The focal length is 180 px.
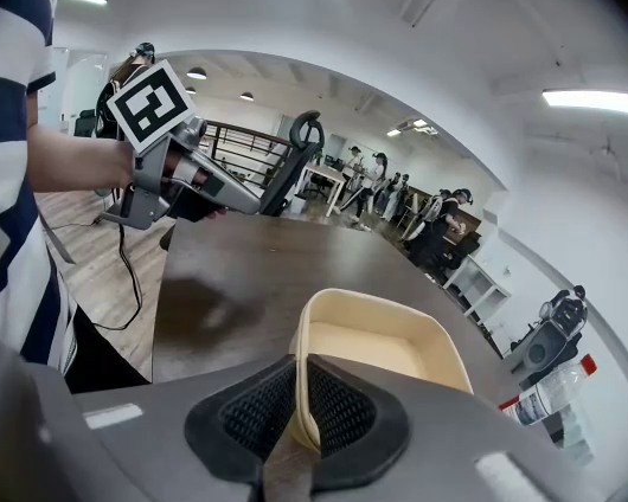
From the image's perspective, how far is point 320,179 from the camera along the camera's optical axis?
14.302 feet

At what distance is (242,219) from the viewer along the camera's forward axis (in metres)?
0.462

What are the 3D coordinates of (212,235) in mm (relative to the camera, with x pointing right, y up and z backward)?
(-219, 37, -354)

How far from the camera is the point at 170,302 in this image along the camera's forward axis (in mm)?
194

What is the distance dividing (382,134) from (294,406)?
21.046 ft

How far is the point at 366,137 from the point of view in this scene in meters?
4.983

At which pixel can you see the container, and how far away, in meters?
(380, 347), 0.166 meters

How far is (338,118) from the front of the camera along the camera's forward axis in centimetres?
463.4

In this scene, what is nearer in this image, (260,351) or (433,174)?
(260,351)

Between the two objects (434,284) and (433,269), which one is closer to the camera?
(434,284)

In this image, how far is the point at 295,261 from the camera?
15.67 inches

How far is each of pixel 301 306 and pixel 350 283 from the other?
0.516ft

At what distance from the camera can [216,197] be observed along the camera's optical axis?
0.170 metres

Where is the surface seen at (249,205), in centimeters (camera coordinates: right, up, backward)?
(-7.2, 5.2, -19.2)

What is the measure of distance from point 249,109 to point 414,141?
5.101 meters

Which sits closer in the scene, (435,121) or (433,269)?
(435,121)

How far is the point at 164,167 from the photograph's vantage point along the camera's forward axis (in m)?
0.132

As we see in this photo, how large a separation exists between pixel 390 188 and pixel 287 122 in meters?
3.664
